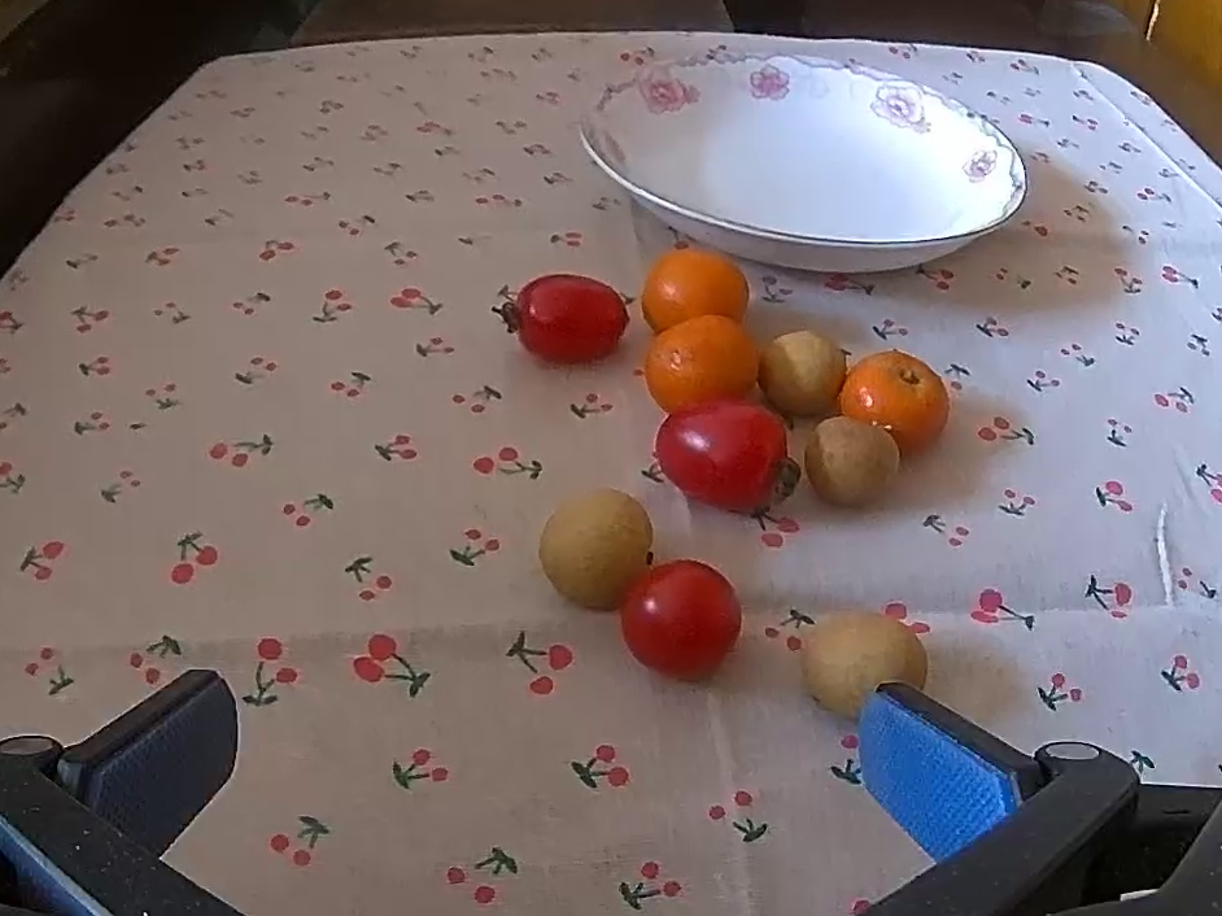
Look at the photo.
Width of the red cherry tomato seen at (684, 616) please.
2.7 centimeters
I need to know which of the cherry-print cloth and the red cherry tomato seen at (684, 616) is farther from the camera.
The cherry-print cloth is deeper.
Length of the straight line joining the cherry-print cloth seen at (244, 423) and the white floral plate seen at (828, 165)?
It's about 27.0 centimeters.
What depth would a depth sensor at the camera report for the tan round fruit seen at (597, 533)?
Depth: 23.2 centimeters.
